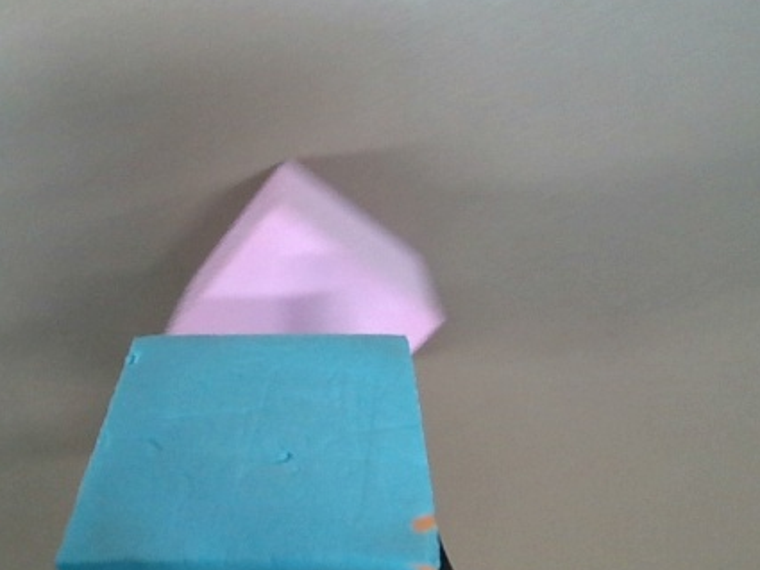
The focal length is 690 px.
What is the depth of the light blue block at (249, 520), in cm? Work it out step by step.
Physical span ≈ 6.1 cm
Opposite edges: (70, 520), (430, 520)
Span in the image = 430 − 70 = 360 px
Depth = focal length × physical span ÷ span in the image = 690 × 6.1 ÷ 360 = 11.7 cm
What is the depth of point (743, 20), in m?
0.23
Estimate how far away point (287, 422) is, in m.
0.14
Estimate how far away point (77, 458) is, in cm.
29.7
